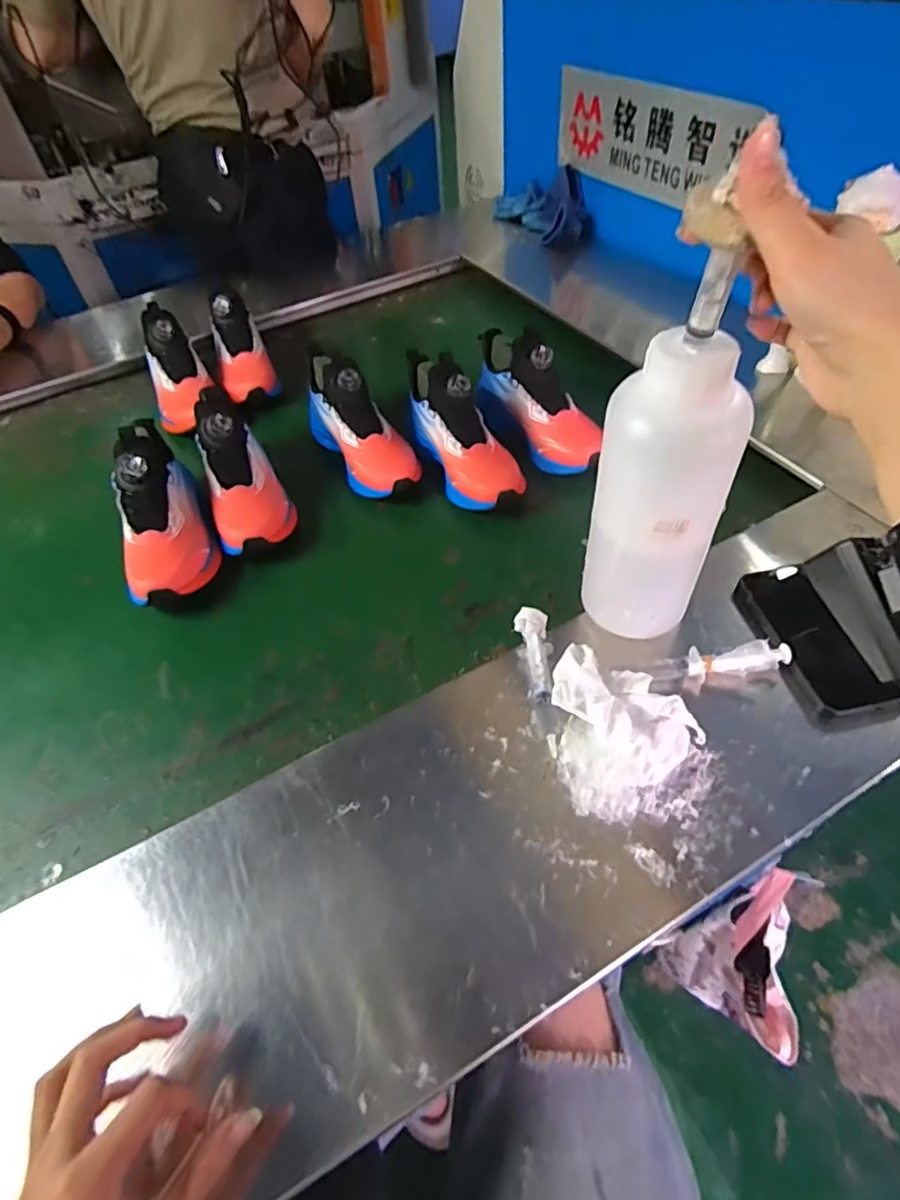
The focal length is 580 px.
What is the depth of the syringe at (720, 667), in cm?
48.7
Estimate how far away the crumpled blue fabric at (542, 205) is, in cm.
109.8
